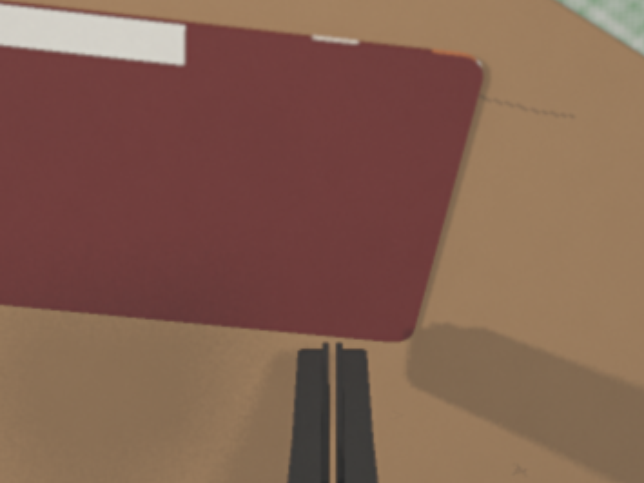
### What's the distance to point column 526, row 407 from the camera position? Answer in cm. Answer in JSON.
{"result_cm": 16.1}

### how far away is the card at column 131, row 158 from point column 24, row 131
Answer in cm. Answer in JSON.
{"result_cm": 1.4}

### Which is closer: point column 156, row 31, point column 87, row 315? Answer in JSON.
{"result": "point column 156, row 31"}

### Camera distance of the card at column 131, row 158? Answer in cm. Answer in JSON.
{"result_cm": 12.5}

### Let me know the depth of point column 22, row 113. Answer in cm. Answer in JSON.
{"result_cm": 12.0}

